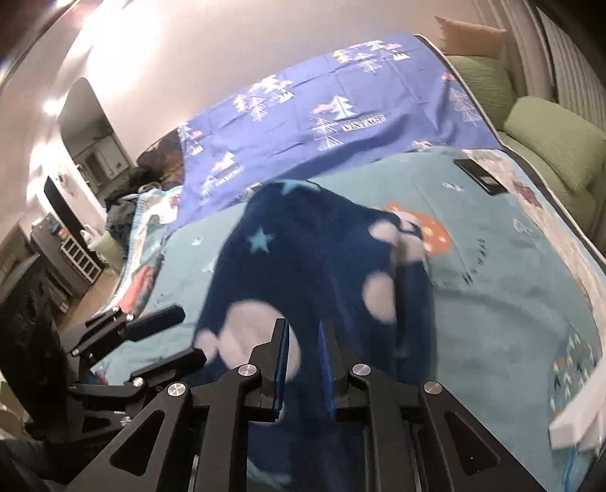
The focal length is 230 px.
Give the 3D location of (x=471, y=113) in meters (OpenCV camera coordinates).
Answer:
(0.645, -0.588, 0.589)

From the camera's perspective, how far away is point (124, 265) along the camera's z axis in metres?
1.04

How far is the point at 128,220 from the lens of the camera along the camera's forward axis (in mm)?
1046

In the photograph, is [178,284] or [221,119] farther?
[221,119]

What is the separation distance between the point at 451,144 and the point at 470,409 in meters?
0.77

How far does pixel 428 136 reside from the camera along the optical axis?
2.083 feet

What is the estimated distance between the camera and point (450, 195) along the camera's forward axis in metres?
0.36

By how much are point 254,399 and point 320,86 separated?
1.15m

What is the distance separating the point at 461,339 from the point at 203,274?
0.43 meters

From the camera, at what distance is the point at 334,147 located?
0.73 m

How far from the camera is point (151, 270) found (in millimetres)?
697

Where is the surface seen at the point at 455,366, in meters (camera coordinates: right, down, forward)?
(0.137, 0.093, 0.167)

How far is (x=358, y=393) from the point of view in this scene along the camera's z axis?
0.230ft

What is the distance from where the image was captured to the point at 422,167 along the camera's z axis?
1.494 feet

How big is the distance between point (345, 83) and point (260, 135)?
46.5cm

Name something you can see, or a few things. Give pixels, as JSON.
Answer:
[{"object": "teal bedspread", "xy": [511, 302]}, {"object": "navy fleece garment", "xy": [318, 272]}]

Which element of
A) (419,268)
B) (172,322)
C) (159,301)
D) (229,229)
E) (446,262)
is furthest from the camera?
(229,229)

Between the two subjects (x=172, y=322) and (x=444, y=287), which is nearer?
(x=172, y=322)
